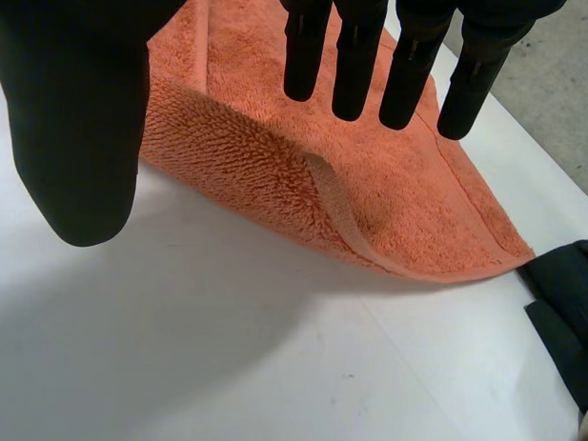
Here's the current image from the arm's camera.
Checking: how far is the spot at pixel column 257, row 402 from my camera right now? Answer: 13.5 centimetres
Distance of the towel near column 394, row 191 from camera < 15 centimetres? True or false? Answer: False
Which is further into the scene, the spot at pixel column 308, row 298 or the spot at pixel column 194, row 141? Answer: The spot at pixel column 308, row 298
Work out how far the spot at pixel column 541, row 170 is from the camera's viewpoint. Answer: 49.5 centimetres
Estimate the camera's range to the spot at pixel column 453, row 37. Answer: 61.1 centimetres
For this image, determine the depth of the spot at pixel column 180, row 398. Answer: 12.4 centimetres
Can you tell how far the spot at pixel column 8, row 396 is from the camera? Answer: 10.6 centimetres
